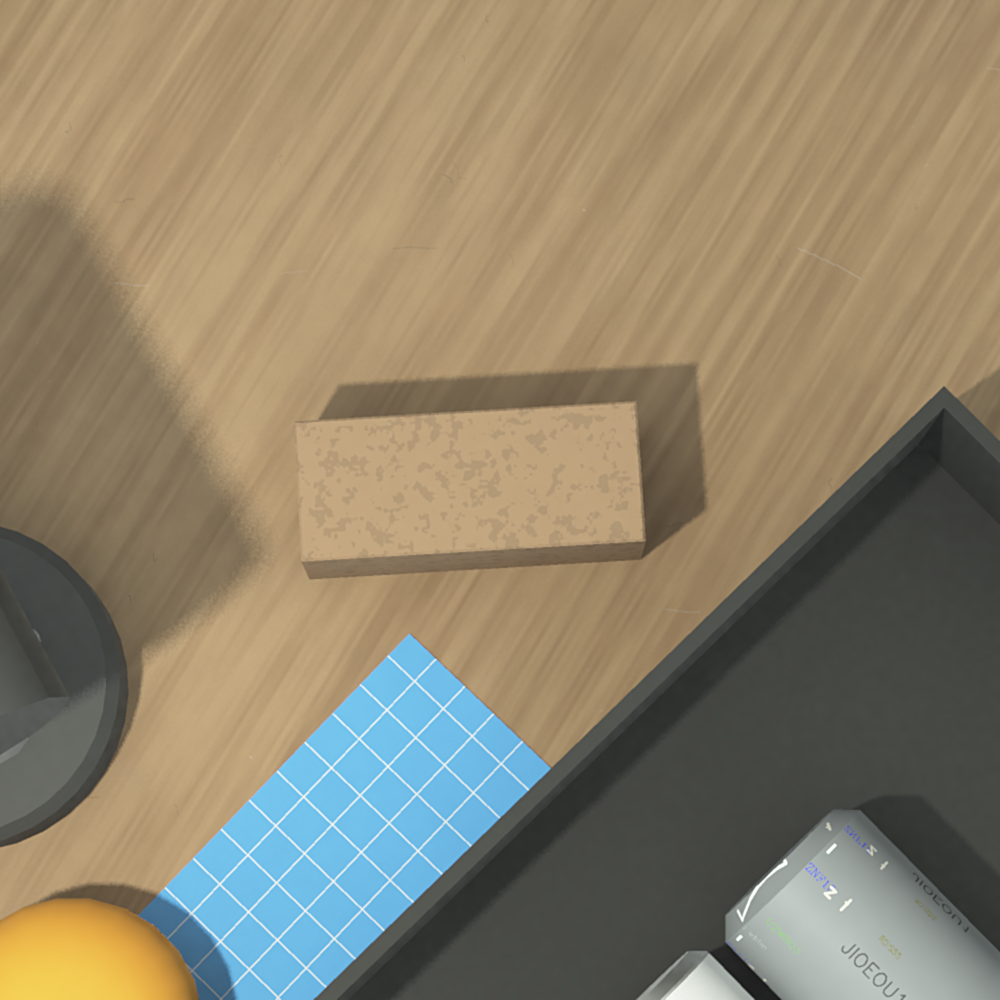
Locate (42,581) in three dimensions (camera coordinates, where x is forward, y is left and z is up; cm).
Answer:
(116.6, 15.0, -2.7)

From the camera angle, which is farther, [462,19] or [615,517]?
[462,19]

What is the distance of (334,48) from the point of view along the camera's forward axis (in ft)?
4.028

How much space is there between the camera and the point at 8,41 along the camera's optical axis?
122.8 centimetres

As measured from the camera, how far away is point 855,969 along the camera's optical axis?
111.9cm

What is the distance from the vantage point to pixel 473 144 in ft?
4.011

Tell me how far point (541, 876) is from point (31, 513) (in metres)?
0.212

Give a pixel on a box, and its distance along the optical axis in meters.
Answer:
(469, 490), 1.155 meters

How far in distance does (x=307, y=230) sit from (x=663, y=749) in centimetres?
21.5

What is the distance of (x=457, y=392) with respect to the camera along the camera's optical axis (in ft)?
3.970

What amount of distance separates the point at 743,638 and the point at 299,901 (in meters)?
0.173

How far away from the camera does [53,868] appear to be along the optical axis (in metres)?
1.187

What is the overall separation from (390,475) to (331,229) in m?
0.107

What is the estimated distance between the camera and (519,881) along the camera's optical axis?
1.182 meters

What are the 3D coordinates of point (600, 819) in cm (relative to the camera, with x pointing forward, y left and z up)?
(118.5, -3.4, -10.7)

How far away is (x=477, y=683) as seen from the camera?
1196 millimetres
